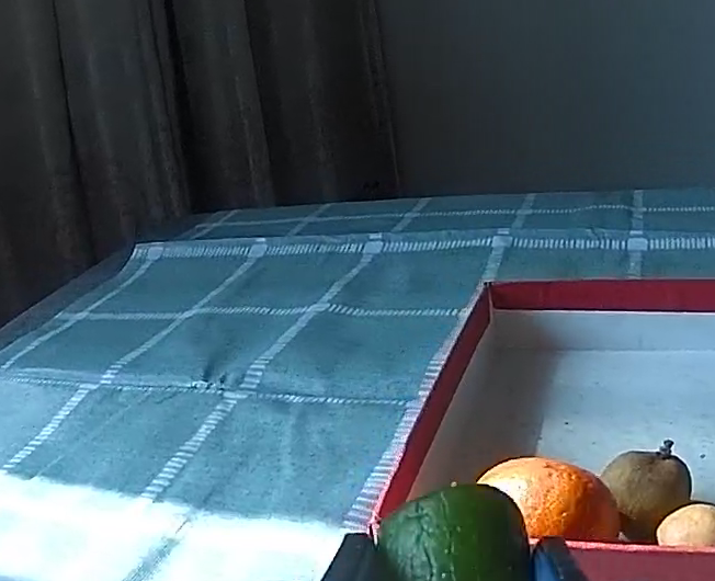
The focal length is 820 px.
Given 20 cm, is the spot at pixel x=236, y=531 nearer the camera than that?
Nope.
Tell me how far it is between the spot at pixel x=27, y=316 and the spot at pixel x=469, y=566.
50.1 cm.
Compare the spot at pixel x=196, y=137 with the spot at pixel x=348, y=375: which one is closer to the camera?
The spot at pixel x=348, y=375.
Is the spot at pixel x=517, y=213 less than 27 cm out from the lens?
Nope.
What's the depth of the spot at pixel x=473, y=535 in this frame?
13.8 cm.
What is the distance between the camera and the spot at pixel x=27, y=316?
56.2 cm.
